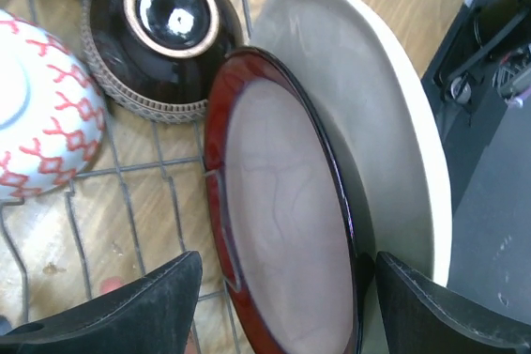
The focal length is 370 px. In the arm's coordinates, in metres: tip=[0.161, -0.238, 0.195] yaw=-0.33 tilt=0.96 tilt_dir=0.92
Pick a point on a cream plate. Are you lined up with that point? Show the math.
Cream plate: pixel (353, 68)
Going straight down, the gripper lands at: (211, 239)
Gap right in the image ≈ 0.009 m
Gap up in the image ≈ 0.066 m
Image right, in the arm's axes = (cos(yaw), sin(yaw)) = (cos(-0.33), sin(-0.33)) = (0.946, -0.324)
Image up, in the arm's axes = (-sin(yaw), cos(yaw)) = (0.324, 0.946)
Move = gap right · image right + gap up · image up = 0.009 · (0.946, -0.324) + 0.066 · (0.324, 0.946) = (0.030, 0.060) m
Target = tip + move = (0.161, -0.238) + (0.030, 0.060) = (0.191, -0.178) m
Distance to move = √(0.030² + 0.060²) = 0.067 m
Lined up (within 0.02 m)? 0.067 ≥ 0.02, so no
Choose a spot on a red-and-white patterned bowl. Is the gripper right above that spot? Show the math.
Red-and-white patterned bowl: pixel (53, 109)
Going straight down, the gripper lands at: (211, 239)
Gap right in the image ≈ -0.101 m
Gap up in the image ≈ 0.079 m
Image right, in the arm's axes = (cos(yaw), sin(yaw)) = (cos(-0.33), sin(-0.33)) = (0.946, -0.324)
Image up, in the arm's axes = (-sin(yaw), cos(yaw)) = (0.324, 0.946)
Move = gap right · image right + gap up · image up = -0.101 · (0.946, -0.324) + 0.079 · (0.324, 0.946) = (-0.070, 0.107) m
Target = tip + move = (0.161, -0.238) + (-0.070, 0.107) = (0.091, -0.131) m
Distance to move = √((-0.070)² + 0.107²) = 0.128 m
Lined up (within 0.02 m)? 0.128 ≥ 0.02, so no
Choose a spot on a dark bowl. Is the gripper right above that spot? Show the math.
Dark bowl: pixel (159, 39)
Going straight down, the gripper lands at: (211, 239)
Gap right in the image ≈ -0.045 m
Gap up in the image ≈ 0.123 m
Image right, in the arm's axes = (cos(yaw), sin(yaw)) = (cos(-0.33), sin(-0.33)) = (0.946, -0.324)
Image up, in the arm's axes = (-sin(yaw), cos(yaw)) = (0.324, 0.946)
Move = gap right · image right + gap up · image up = -0.045 · (0.946, -0.324) + 0.123 · (0.324, 0.946) = (-0.003, 0.131) m
Target = tip + move = (0.161, -0.238) + (-0.003, 0.131) = (0.158, -0.107) m
Distance to move = √((-0.003)² + 0.131²) = 0.131 m
Lined up (within 0.02 m)? 0.131 ≥ 0.02, so no
